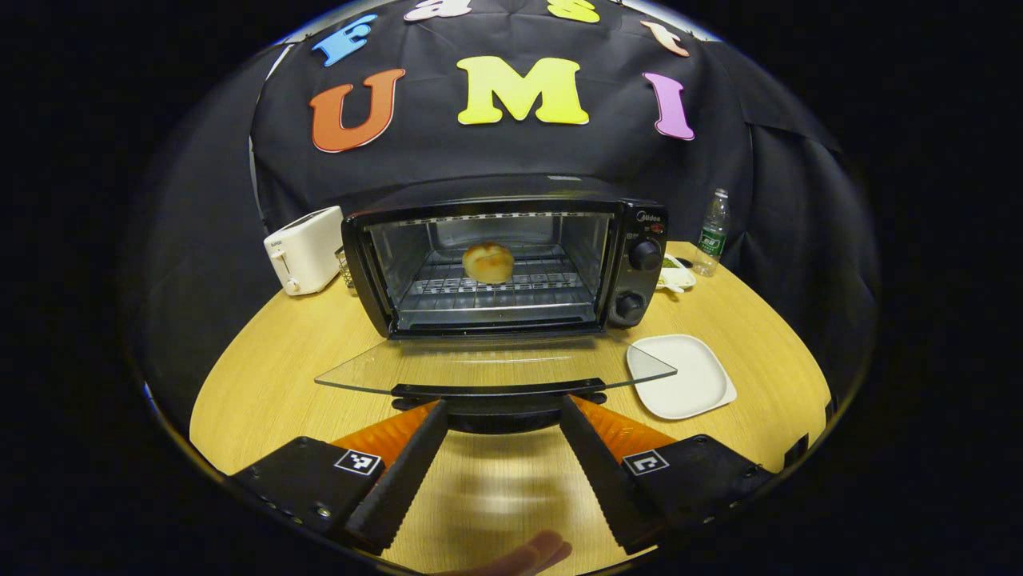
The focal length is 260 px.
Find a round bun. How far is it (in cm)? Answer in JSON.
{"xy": [488, 261], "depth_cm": 31.7}
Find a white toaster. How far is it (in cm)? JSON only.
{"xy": [304, 245], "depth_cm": 37.9}
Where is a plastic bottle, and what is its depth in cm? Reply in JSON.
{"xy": [719, 217], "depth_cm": 35.8}
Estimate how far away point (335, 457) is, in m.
0.058
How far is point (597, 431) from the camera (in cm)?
9.8
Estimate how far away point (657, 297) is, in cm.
39.3
